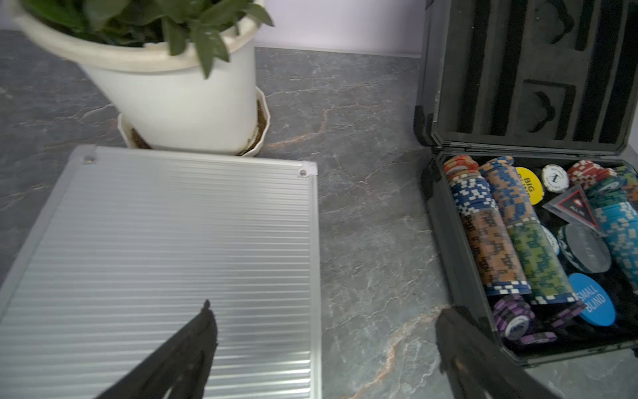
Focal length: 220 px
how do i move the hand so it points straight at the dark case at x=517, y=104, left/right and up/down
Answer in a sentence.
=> The offset is 0.258 m to the right and 0.057 m up.
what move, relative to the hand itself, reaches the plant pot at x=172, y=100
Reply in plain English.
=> Approximately 0.116 m to the left, 0.072 m up and 0.125 m forward.
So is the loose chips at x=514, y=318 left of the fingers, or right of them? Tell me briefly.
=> Right, no doubt.
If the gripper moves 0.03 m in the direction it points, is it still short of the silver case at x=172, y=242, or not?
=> yes
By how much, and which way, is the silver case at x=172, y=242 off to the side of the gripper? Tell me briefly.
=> 0.113 m to the left or so.
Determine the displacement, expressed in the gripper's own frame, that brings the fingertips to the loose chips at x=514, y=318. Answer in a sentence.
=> The hand-frame displacement from the fingertips to the loose chips at x=514, y=318 is 0.181 m to the right, 0.101 m down and 0.076 m forward.
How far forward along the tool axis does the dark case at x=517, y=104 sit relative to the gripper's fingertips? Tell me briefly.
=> 0.250 m from the fingertips.
